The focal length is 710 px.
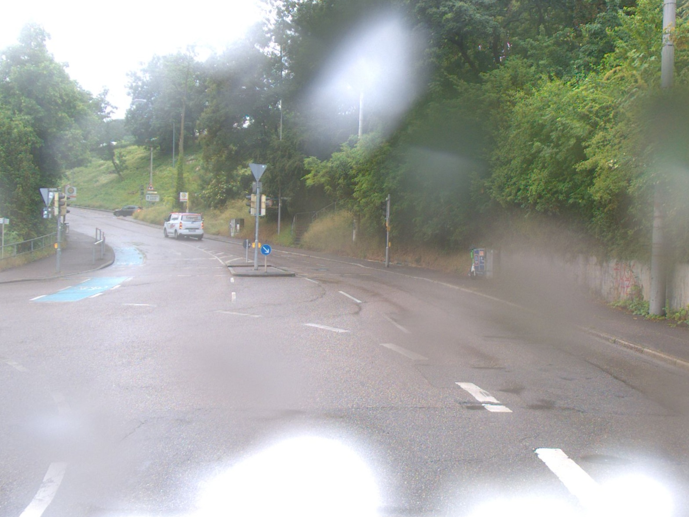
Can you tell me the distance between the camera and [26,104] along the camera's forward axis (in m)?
35.6

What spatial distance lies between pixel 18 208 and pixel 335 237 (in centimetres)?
1785

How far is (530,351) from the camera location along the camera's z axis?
10866 mm

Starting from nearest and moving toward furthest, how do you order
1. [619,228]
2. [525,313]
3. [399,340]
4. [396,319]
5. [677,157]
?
[399,340] < [677,157] < [396,319] < [525,313] < [619,228]

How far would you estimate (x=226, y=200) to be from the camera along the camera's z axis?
225 feet

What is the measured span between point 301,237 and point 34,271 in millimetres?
20039

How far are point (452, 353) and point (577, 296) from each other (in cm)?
1015

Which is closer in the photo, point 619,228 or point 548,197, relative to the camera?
point 619,228

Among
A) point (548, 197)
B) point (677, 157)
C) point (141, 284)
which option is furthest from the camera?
point (141, 284)

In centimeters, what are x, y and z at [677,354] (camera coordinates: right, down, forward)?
(486, 133, 1012)

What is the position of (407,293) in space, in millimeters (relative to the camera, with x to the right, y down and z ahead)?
(1909, 1009, 21247)

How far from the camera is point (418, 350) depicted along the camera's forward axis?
35.6ft

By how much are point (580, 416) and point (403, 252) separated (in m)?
29.6

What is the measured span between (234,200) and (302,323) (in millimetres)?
56017

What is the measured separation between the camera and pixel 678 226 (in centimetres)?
1458

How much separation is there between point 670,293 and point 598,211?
3.62 m

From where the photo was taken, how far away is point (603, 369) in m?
9.47

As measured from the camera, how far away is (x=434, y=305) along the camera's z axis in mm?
17868

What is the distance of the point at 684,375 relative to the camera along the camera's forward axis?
907 centimetres

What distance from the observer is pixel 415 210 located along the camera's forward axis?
35.4 m

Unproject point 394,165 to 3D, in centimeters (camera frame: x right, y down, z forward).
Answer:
(248, -434, 3480)

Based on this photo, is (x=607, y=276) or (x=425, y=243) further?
(x=425, y=243)

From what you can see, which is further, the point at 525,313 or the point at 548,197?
the point at 548,197
